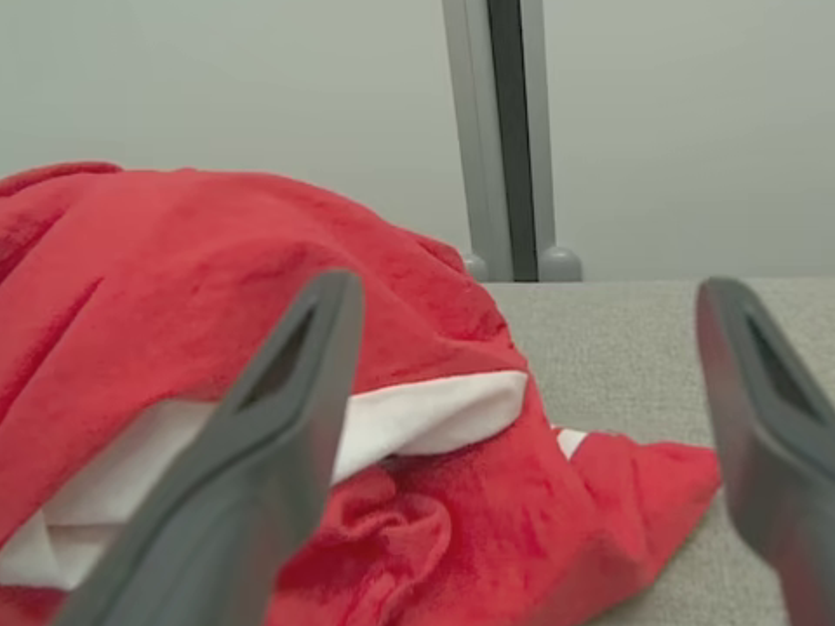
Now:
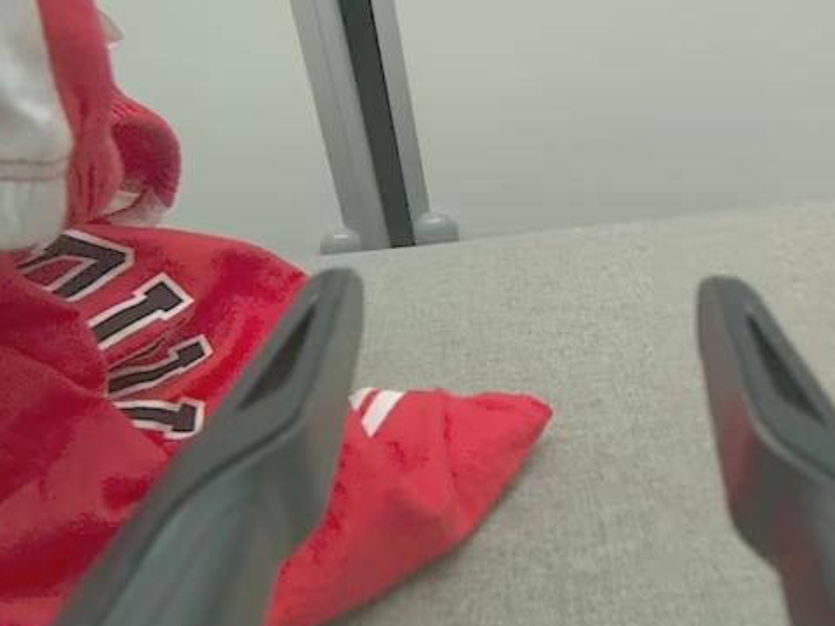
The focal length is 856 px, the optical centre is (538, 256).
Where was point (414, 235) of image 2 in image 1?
[539, 268]
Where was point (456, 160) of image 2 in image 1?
[588, 197]
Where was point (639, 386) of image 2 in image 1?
hidden
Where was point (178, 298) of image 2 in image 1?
hidden
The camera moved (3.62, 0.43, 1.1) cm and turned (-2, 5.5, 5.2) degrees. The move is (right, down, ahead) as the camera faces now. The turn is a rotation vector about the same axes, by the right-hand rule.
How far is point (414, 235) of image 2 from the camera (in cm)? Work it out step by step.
In image 1: (539, 268)
Lens distortion: small
Without the rotation = (539, 268) rotated by (2, -5.5, -5.2) degrees = (456, 242)
Shift in x = 456 - 414 = 42 px
Pixels from centre = 456 - 538 = -82 px
Depth = (focal length * move right - pixels from centre * move ahead) / shift = (856 * 3.62 - (-82) * 1.1) / 42 = (3098.72 - (-90.2)) / 42 = 3188.92 / 42 = 75.9 cm
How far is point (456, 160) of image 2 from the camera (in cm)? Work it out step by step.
In image 1: (588, 197)
Lens distortion: small
Without the rotation = (588, 197) rotated by (2, -5.5, -5.2) degrees = (499, 166)
Shift in x = 499 - 456 = 43 px
Pixels from centre = 499 - 538 = -39 px
Depth = (focal length * move right - pixels from centre * move ahead) / shift = (856 * 3.62 - (-39) * 1.1) / 43 = (3098.72 - (-42.9)) / 43 = 3141.62 / 43 = 73.1 cm
